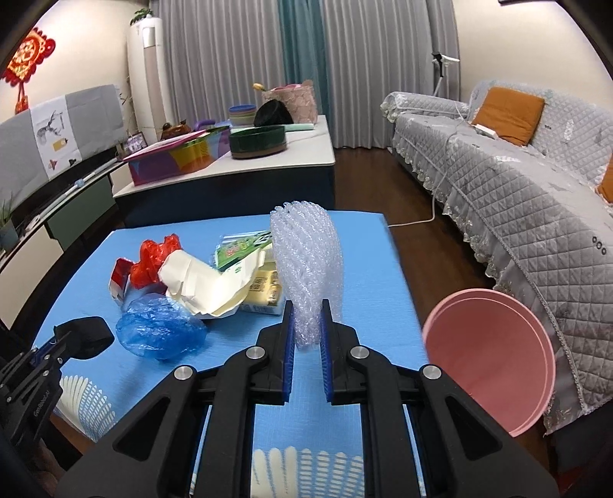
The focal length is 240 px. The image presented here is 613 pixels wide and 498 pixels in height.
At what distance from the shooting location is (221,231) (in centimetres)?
44.6

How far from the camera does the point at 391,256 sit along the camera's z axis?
34.7cm

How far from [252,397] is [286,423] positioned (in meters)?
0.158

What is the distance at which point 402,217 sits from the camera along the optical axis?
1.051 metres

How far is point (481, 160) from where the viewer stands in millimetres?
580

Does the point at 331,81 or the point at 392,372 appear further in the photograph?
the point at 331,81

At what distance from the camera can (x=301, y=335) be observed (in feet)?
0.368

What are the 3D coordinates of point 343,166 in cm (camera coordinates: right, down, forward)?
(28.0, -64.3, 168.7)

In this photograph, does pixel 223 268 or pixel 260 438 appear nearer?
pixel 260 438

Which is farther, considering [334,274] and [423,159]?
[423,159]

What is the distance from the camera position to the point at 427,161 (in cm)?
102.4

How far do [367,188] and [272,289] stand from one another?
120.3 cm

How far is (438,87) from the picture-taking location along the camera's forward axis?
58.49 inches

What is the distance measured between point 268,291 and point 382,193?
1.169 metres

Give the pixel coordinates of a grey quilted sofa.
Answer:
(517, 199)

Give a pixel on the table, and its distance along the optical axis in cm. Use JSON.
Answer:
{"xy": [364, 276], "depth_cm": 31.9}

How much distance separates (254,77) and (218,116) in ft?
1.718

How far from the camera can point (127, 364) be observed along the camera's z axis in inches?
8.43

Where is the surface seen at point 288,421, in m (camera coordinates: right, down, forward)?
(-0.017, 0.155, 0.175)
